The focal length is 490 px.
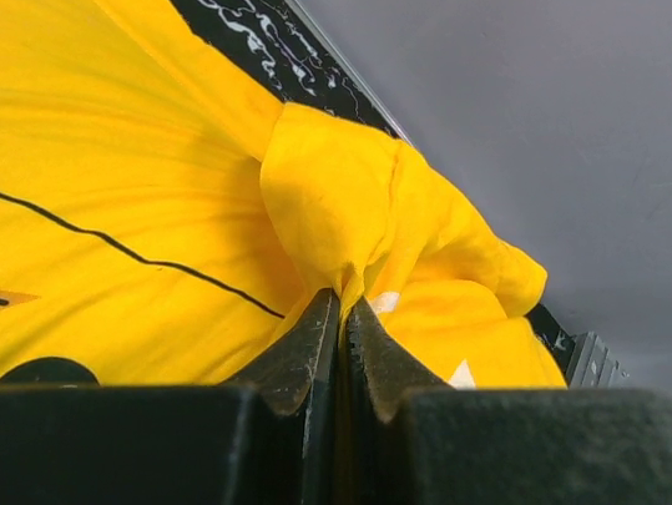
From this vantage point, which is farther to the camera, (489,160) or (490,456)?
(489,160)

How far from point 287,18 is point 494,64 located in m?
0.270

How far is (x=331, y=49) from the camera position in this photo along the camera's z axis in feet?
2.194

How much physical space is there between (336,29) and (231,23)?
184mm

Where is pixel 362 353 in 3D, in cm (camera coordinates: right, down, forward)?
(0.5, 1.9, 9.4)

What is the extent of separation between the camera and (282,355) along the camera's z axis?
3.65 inches

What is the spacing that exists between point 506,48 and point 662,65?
0.167 m

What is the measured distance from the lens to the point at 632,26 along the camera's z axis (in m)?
0.495

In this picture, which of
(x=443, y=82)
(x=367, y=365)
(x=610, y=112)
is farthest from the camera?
(x=443, y=82)

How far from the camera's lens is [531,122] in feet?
1.995

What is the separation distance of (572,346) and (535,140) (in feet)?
1.040

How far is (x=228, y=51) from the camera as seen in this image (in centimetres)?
54.5

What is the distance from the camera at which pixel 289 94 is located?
57.3 cm

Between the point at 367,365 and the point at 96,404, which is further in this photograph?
the point at 367,365

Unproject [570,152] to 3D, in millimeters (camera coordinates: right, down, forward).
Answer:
(295, -125, 601)

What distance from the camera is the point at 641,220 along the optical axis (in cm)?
59.7

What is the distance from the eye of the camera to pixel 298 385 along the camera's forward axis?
0.256ft
